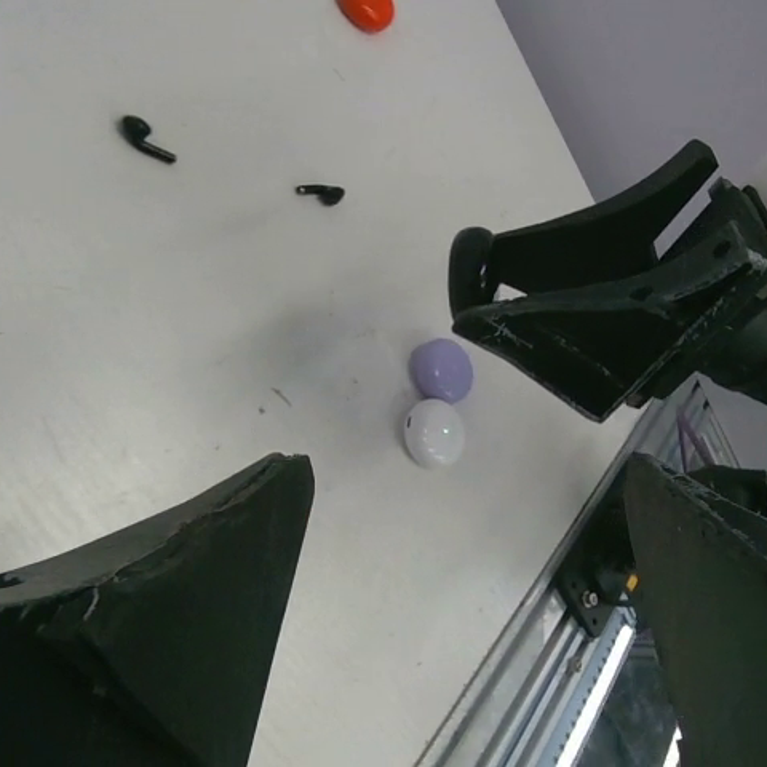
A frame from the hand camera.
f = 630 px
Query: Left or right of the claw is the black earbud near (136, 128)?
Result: left
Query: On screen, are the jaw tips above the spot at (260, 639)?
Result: yes
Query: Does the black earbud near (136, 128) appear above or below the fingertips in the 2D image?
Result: above
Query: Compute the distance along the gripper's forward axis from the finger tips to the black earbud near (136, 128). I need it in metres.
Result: 0.248 metres
